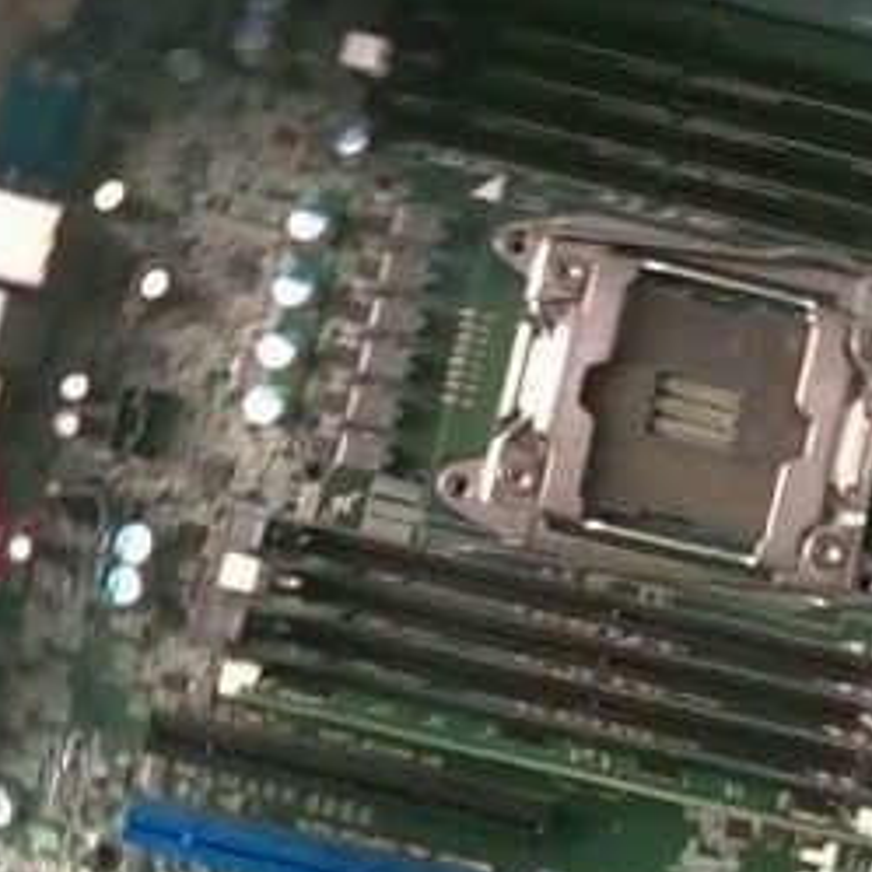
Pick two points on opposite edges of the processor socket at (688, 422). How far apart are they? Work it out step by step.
Real span ≈ 7.2 cm
Edge pixels: (659, 557), (726, 246)
Span in the image = sqrt((726 - 659)^2 + (557 - 246)^2) = 318 px
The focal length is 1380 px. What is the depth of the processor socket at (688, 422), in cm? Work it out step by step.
Depth = focal length * real span / span in the image = 1380 * 7.2 / 318 = 31.2 cm
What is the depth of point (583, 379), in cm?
30.5
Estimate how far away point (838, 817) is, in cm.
29.7
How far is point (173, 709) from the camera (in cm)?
31.0
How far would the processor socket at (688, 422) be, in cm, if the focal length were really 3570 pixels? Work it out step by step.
Depth = focal length * real span / span in the image = 3570 * 7.2 / 318 = 80.8 cm
